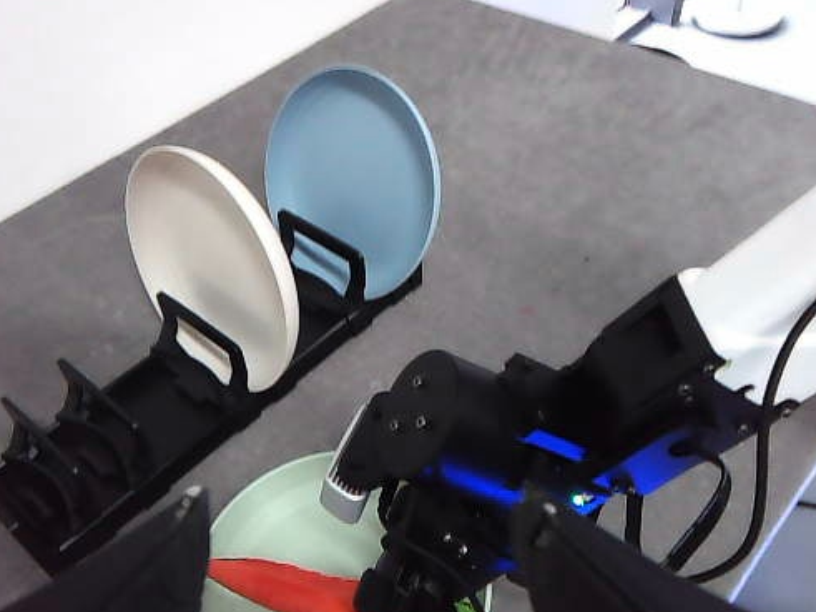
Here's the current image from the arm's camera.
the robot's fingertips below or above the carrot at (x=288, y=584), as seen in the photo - Above
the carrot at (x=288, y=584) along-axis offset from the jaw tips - 31.2 cm
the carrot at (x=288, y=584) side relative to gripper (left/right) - Left
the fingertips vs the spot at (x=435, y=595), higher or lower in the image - Higher
